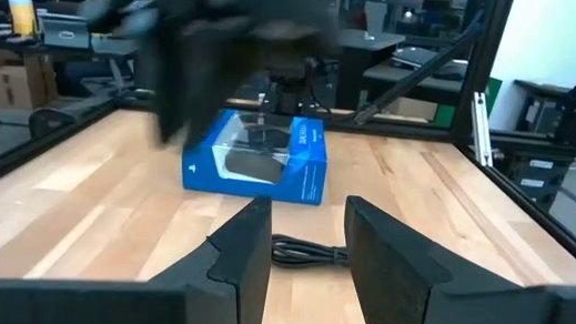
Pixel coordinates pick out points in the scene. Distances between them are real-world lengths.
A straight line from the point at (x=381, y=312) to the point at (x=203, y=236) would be 328 millimeters long.
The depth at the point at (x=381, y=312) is 79 millimeters.
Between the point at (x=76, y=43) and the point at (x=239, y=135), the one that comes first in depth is the point at (x=239, y=135).
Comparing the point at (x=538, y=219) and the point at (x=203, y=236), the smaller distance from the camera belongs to the point at (x=203, y=236).
